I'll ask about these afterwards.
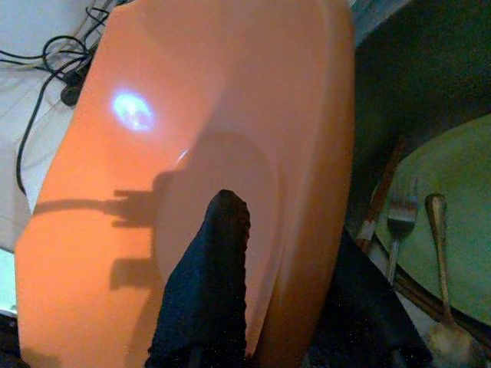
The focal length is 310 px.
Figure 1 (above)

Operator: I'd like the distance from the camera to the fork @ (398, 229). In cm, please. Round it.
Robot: 33 cm.
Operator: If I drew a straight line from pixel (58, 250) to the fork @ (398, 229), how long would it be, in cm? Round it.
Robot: 31 cm.
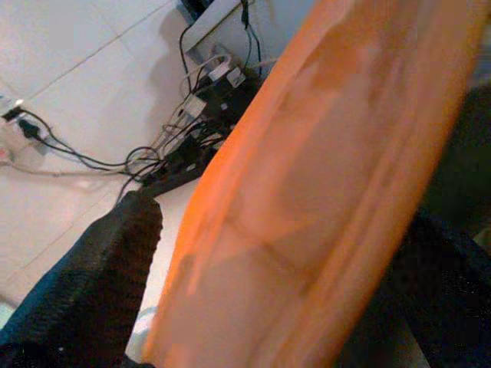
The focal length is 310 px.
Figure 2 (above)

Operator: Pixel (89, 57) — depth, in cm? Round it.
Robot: 75 cm.
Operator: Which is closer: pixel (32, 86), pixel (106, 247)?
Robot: Pixel (106, 247).
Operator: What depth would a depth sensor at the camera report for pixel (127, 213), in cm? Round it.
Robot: 8 cm.
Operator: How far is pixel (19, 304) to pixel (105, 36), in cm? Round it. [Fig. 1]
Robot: 17 cm.
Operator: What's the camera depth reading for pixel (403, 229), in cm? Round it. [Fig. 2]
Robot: 8 cm.
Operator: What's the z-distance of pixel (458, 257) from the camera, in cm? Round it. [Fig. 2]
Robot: 6 cm.
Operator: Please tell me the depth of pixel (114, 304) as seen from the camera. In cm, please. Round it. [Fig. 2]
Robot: 7 cm.
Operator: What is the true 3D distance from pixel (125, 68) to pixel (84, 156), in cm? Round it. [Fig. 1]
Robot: 7 cm.
